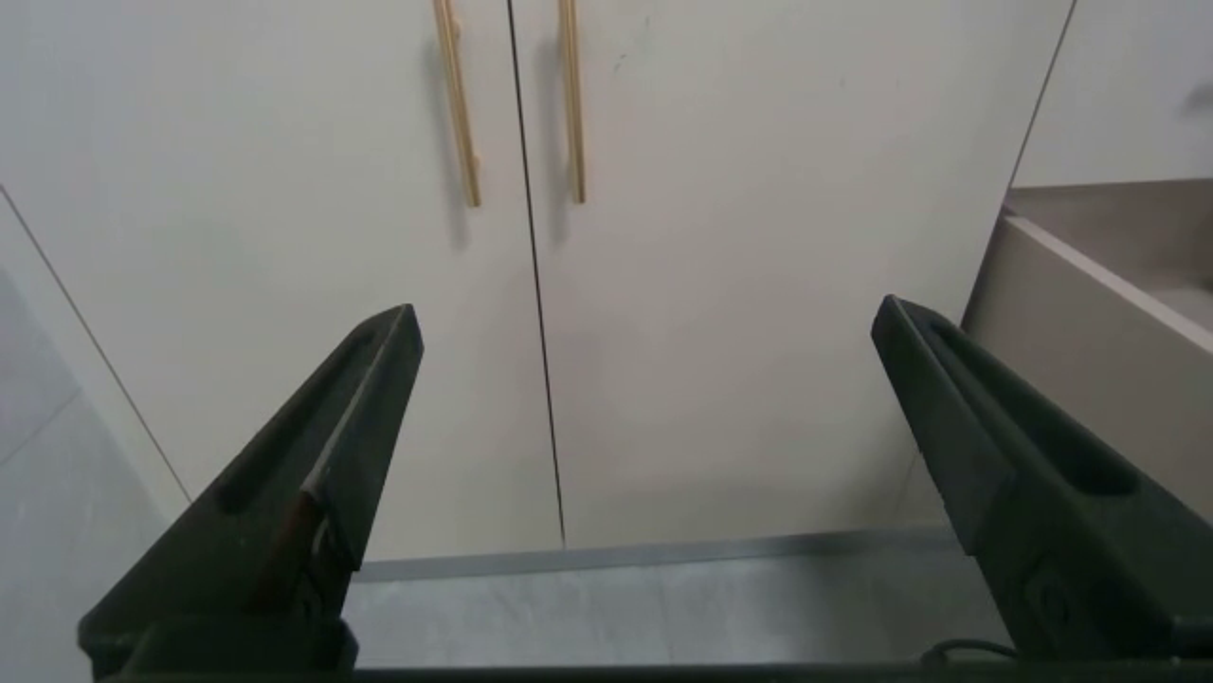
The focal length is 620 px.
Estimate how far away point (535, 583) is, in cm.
81.8
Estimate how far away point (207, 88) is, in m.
0.43
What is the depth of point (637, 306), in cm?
55.5
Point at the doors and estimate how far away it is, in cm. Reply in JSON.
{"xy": [759, 228], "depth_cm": 52.1}
